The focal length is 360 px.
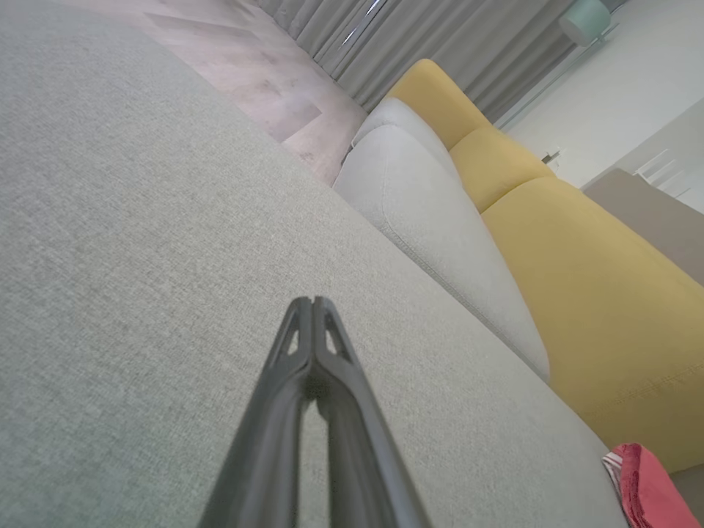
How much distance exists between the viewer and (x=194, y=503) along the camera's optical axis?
0.408ft

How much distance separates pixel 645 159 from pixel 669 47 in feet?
2.938

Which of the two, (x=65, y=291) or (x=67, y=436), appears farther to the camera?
(x=65, y=291)

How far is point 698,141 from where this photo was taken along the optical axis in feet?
5.493

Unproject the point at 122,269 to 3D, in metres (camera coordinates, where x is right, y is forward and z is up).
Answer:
(-0.108, 0.157, -0.002)

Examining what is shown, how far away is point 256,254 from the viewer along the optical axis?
0.232 m

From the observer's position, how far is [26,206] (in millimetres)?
142

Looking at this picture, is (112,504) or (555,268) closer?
(112,504)

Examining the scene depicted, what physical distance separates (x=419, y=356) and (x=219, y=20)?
7.711ft

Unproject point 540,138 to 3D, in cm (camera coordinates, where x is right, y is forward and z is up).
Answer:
(123.8, 253.3, 82.6)

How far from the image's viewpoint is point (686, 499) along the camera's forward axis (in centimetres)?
77.5

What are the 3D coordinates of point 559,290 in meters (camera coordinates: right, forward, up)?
(0.560, 1.031, -0.074)

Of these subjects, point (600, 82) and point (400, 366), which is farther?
point (600, 82)

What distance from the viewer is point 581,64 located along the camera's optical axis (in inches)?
113.08

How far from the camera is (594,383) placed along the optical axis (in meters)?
0.786

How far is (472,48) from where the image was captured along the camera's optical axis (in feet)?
10.580

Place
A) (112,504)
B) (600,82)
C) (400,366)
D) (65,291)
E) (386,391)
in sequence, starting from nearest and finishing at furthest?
(112,504), (65,291), (386,391), (400,366), (600,82)

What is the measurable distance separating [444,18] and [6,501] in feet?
12.520

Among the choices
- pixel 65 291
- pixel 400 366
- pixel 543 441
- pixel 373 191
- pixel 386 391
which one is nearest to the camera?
pixel 65 291

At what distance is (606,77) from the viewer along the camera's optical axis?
2.419 meters

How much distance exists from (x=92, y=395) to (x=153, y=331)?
0.037 metres

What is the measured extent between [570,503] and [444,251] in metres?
0.448
